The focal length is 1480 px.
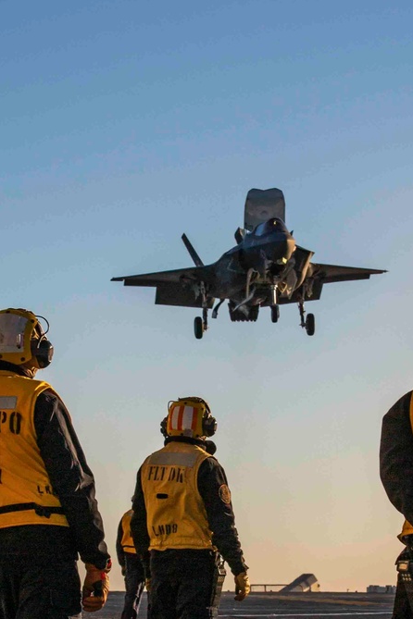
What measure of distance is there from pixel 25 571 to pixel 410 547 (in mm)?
1709

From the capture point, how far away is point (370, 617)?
32540 millimetres

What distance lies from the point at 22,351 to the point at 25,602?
1152mm

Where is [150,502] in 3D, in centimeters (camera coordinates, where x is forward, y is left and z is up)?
(1089, 41, -143)

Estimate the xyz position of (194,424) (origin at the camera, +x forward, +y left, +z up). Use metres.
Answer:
(10.95, 0.09, -0.85)

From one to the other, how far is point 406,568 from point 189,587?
4.48 meters

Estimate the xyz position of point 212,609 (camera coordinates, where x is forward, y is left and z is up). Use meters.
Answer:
(10.61, -0.05, -2.17)

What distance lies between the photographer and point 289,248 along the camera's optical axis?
4206cm

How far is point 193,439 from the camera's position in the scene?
11.0 meters

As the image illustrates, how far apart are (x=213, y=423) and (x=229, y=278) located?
34.8 metres

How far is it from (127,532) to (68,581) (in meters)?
14.8

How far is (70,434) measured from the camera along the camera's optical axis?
666 centimetres

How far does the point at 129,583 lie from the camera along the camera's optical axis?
731 inches

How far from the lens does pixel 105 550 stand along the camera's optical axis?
21.6 feet

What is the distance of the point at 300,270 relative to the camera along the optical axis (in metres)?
46.2

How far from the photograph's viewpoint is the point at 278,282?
45.1 meters

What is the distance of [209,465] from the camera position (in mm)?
10743
